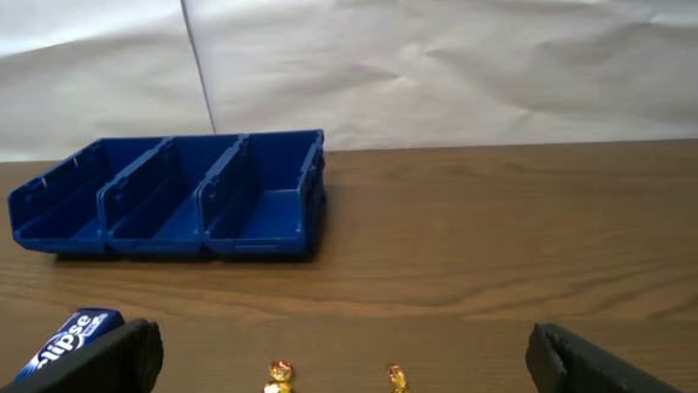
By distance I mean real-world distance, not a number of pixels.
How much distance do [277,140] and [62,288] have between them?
261mm

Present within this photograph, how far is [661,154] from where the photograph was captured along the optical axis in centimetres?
52.3

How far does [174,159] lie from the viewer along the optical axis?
0.468 metres

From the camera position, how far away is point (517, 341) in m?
0.285

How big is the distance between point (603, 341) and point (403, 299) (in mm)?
147

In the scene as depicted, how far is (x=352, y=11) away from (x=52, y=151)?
54.7cm

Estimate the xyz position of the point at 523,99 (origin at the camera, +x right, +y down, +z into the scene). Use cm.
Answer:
(24.2, -13.4, 54.6)

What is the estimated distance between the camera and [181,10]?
52.3 centimetres

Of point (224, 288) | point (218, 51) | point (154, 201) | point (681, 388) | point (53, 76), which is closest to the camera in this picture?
point (681, 388)

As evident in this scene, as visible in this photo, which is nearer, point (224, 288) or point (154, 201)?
point (224, 288)

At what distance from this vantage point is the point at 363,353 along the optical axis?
286 millimetres

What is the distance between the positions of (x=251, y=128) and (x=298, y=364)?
0.404 m

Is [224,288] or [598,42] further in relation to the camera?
[598,42]

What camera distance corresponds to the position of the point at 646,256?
13.96 inches

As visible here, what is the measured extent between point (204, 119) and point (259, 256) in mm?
308

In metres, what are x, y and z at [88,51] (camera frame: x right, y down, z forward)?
(-0.372, -0.208, 0.563)

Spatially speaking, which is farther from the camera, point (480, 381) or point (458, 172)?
point (458, 172)

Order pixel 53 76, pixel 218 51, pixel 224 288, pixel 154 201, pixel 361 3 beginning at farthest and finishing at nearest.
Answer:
pixel 53 76
pixel 218 51
pixel 361 3
pixel 154 201
pixel 224 288

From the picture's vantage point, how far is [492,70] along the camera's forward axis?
1.739 ft

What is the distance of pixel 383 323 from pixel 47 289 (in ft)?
1.052

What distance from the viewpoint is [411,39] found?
1.701 feet

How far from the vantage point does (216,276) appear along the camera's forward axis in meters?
0.371

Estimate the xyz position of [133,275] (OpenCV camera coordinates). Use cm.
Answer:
(-21.0, 7.7, 38.1)
